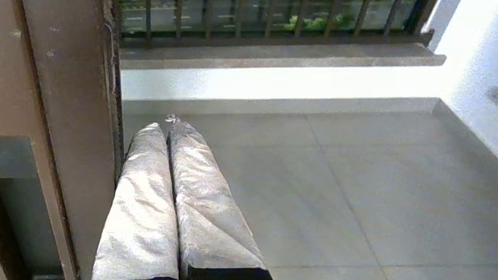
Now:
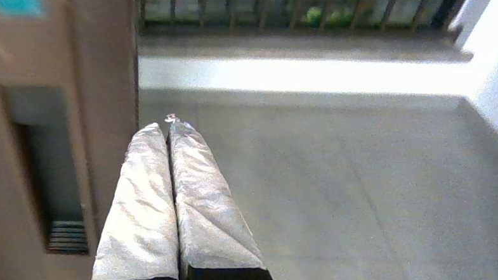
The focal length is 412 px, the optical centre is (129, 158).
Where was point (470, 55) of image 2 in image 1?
[443, 58]
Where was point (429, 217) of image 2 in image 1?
[410, 220]
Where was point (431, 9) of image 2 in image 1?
[403, 13]
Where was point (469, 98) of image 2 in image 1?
[444, 100]
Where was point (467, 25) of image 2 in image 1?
[438, 29]
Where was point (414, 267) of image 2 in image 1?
[397, 272]
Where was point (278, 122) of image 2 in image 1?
[258, 130]
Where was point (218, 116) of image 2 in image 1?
[198, 126]
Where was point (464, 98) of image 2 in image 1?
[439, 101]
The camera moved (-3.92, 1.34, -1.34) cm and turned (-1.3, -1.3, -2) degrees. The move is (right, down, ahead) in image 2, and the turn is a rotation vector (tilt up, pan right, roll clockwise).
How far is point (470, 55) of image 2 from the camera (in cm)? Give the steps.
In image 1: (443, 58)
Lens distortion: small
Without the rotation = (443, 58) rotated by (1.3, 1.3, 2) degrees = (463, 58)
Shift in x = 463 − 470 = -7 px, too small to triangulate
Estimated depth ≈ 167.6 cm
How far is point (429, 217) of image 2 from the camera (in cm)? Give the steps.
In image 1: (410, 220)
Lens distortion: small
Without the rotation = (410, 220) rotated by (1.3, 1.3, 2) degrees = (421, 221)
Shift in x = 421 − 429 = -8 px, too small to triangulate
Estimated depth ≈ 136.3 cm
